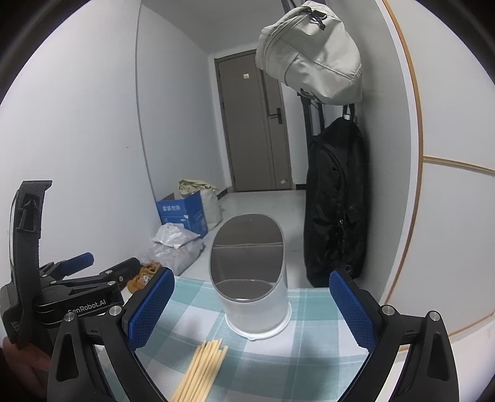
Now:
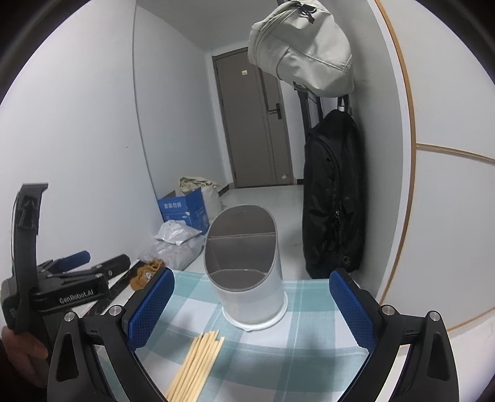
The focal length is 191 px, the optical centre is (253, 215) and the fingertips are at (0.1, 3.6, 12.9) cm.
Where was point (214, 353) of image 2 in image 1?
[218, 362]
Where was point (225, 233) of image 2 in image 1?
[231, 242]
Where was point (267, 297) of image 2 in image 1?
[272, 307]
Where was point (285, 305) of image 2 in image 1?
[289, 314]
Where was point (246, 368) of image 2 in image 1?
[250, 377]
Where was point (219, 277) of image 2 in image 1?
[224, 287]
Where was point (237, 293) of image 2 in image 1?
[243, 304]
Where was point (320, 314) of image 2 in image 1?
[323, 322]
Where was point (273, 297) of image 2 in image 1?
[278, 307]
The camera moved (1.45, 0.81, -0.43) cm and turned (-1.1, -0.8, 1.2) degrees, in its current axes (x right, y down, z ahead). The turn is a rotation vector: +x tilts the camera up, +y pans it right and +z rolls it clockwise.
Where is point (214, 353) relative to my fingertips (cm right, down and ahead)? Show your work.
In image 1: (218, 362)
Lens distortion: too large to triangulate
Estimated depth ≈ 23.4 cm
Right of the camera ≈ -6.0 cm
Down from the camera ≈ 21.4 cm
Offset = (right, down, depth) − fingertips = (-6.0, 21.4, 23.4) − (0.1, 3.6, 12.9) = (-6.1, 17.8, 10.5) cm
If I closed now, would that point be between the fingertips? no
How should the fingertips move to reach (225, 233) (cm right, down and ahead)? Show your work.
In image 1: (231, 242)
Lens distortion: small
With the camera's turn undone = (231, 242) rotated by (1.1, 0.8, -1.2) degrees = (234, 239)
Shift in x = 234 − 225 = 9 px, too small to triangulate
Estimated depth ≈ 30.4 cm
Right of the camera = (x − centre x) × depth / focal length = (225 − 253) × 30.4 / 191 = -4.5 cm
Down from the camera = (y − centre y) × depth / focal length = (233 − 215) × 30.4 / 191 = 2.9 cm
Offset = (right, down, depth) − fingertips = (-4.5, 2.9, 30.4) − (0.1, 3.6, 12.9) = (-4.6, -0.7, 17.5) cm
If I closed now, would that point be between the fingertips? no
